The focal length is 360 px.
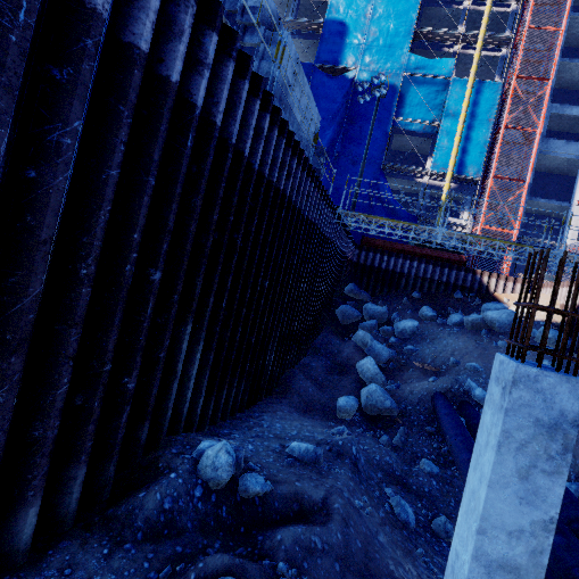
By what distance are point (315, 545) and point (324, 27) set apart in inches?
1514

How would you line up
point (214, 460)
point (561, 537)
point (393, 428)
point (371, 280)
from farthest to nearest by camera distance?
point (371, 280), point (393, 428), point (561, 537), point (214, 460)

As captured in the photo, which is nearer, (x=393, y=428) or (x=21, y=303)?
(x=21, y=303)

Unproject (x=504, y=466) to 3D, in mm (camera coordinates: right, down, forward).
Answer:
(1975, 1614, 3330)

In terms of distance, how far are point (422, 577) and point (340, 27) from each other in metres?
38.1

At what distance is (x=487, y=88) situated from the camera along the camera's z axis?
2835cm

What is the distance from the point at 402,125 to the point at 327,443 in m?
30.1

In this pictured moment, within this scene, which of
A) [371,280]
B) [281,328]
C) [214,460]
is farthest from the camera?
[371,280]

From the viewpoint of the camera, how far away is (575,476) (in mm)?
10869

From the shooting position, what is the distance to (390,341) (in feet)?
62.6

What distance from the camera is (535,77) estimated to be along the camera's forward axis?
2642 cm

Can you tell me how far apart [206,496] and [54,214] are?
361 cm

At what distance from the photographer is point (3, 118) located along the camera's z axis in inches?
92.3

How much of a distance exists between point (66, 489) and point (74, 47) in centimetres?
403

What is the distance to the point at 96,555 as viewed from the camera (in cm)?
373

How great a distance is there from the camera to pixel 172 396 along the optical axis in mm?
5351

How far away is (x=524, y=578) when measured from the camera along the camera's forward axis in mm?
3288

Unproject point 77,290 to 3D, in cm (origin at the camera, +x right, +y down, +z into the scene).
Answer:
(-185, 0, 329)

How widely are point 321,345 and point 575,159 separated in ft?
93.8

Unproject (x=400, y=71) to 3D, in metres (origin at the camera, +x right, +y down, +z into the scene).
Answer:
(9.68, -18.91, 30.11)

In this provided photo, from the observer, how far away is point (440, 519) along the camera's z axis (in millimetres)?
7784

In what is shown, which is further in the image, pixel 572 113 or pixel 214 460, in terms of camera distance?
pixel 572 113

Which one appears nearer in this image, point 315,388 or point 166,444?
point 166,444
